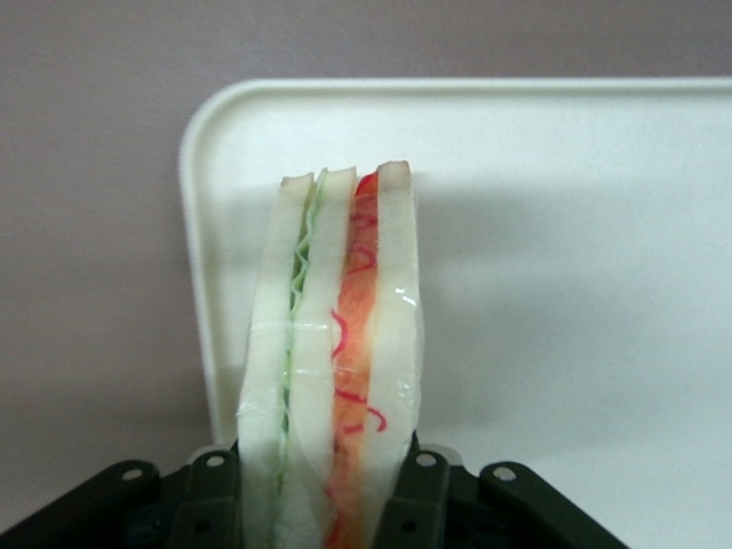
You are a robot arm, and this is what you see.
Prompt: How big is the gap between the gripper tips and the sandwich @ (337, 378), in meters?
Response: ~0.058m

